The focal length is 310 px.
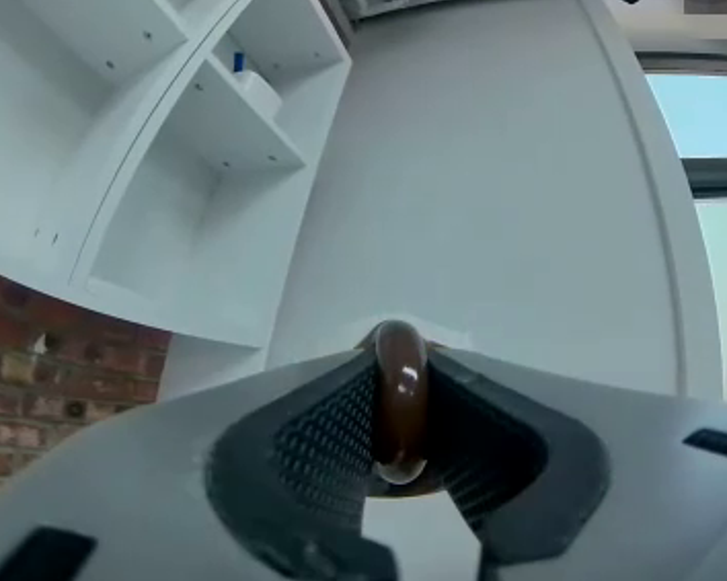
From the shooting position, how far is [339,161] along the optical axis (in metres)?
0.967

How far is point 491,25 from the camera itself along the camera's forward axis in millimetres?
850

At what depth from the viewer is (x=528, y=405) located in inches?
2.63

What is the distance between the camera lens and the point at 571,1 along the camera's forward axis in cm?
71.4

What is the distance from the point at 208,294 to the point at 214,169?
0.890ft

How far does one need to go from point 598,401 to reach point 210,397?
0.304 ft

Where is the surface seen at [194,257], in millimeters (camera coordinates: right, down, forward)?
(-340, -52, 594)

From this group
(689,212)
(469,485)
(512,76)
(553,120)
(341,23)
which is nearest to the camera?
(469,485)

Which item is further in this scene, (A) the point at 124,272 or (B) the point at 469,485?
(A) the point at 124,272

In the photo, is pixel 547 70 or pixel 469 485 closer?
pixel 469 485

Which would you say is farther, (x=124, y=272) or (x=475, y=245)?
(x=475, y=245)

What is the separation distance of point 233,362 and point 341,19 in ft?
4.726

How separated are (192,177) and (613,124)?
1.072m

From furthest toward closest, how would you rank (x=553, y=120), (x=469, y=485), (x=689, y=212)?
(x=553, y=120)
(x=689, y=212)
(x=469, y=485)

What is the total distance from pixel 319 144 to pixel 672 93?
4.961ft

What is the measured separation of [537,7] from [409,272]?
121.3cm

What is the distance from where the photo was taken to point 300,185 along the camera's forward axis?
0.533m

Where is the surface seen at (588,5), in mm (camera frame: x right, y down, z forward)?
(868, -1053, 664)

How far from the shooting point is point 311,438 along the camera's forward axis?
2.98 inches

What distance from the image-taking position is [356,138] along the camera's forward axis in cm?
96.5

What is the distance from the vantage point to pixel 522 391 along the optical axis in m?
0.073

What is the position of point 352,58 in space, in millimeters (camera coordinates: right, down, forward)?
(-75, -1002, 1106)

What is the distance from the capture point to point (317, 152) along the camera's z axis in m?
0.555
